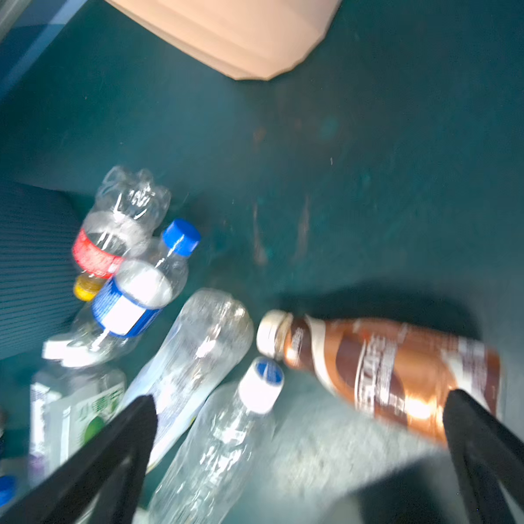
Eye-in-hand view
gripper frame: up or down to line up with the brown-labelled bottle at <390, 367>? Move down.
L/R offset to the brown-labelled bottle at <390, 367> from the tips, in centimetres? Approximately 6.1 cm to the right.
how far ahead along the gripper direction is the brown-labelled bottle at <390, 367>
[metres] Approximately 0.063 m.
